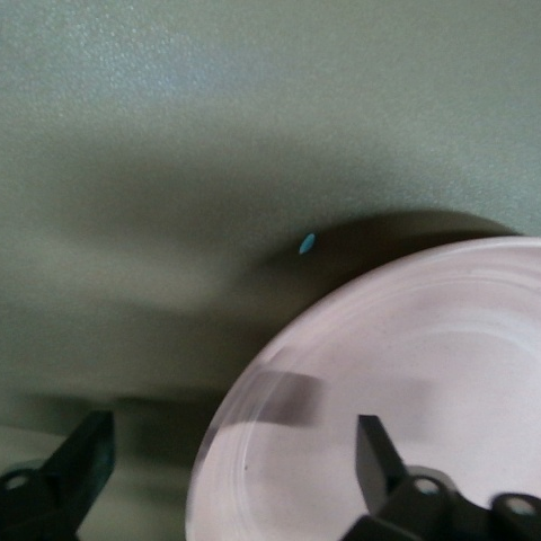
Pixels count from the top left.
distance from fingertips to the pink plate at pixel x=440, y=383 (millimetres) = 80
